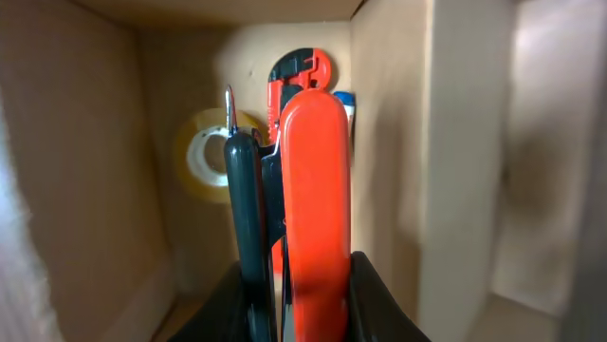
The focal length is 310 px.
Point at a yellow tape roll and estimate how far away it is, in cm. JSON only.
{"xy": [201, 137], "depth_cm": 19.7}
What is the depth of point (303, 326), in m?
0.077
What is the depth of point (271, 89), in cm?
18.8
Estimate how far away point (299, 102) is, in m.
0.065
